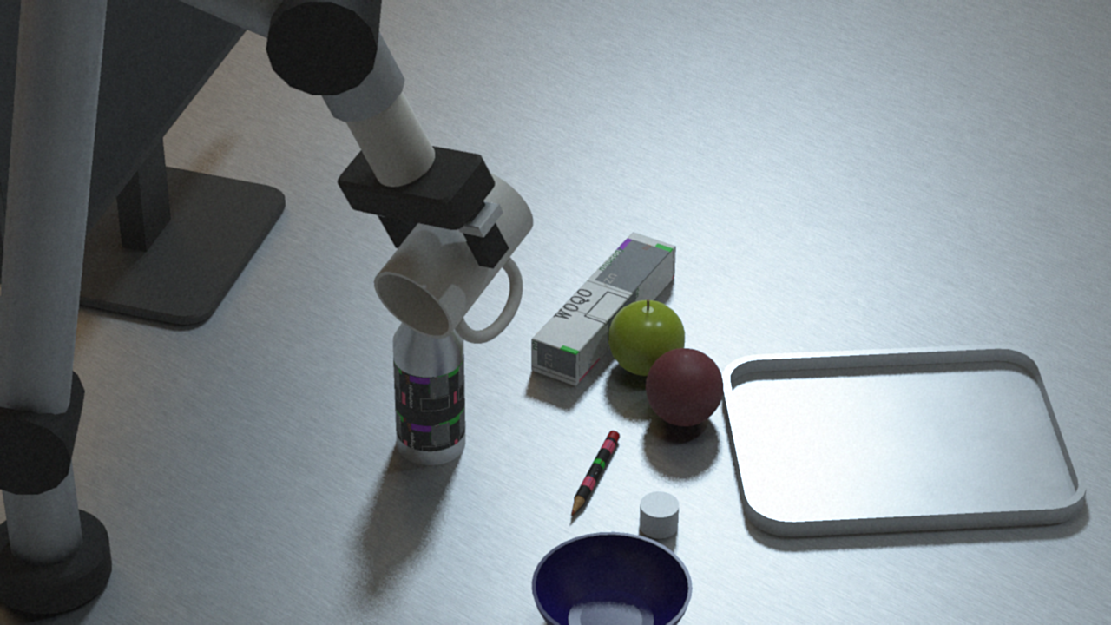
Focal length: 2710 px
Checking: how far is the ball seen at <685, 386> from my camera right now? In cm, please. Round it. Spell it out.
two hundred twenty-eight centimetres
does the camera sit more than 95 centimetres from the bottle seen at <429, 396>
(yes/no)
yes
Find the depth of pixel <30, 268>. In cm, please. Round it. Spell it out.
one hundred ninety-five centimetres
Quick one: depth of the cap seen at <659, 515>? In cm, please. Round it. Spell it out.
two hundred twenty centimetres
